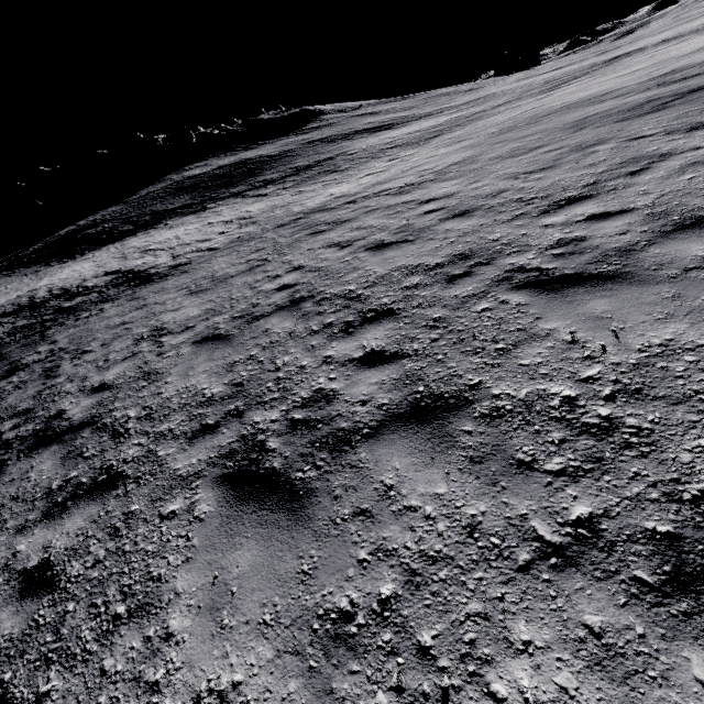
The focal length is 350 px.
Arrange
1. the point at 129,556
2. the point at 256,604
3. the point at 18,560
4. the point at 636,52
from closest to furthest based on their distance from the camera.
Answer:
the point at 256,604
the point at 129,556
the point at 18,560
the point at 636,52

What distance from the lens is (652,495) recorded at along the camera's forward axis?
84.3 inches

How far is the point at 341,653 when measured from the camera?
207 cm

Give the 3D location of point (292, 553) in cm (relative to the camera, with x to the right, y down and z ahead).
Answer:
(-46, 154, 268)

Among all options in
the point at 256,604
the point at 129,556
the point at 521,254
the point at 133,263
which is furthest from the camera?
the point at 133,263

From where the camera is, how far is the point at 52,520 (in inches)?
162

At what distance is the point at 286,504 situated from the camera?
10.1 ft

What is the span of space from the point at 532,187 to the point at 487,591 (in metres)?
7.91

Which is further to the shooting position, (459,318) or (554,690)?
(459,318)

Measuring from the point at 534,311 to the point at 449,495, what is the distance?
7.99 feet

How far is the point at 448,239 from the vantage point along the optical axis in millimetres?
6648

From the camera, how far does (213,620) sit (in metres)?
2.49

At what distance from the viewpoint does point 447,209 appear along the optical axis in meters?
8.33

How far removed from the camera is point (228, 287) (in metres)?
9.36

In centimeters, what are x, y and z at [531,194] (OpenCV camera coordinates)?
(365, -320, 714)

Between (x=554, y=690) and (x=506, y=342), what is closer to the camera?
(x=554, y=690)

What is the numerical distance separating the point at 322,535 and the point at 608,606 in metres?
1.79

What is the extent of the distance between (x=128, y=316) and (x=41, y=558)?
8.50m

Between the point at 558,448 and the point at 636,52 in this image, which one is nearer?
the point at 558,448

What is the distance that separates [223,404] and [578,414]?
402 centimetres

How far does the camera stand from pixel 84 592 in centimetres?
312

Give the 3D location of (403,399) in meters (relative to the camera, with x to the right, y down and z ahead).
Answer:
(0.52, 0.49, 3.57)

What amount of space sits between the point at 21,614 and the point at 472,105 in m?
45.1
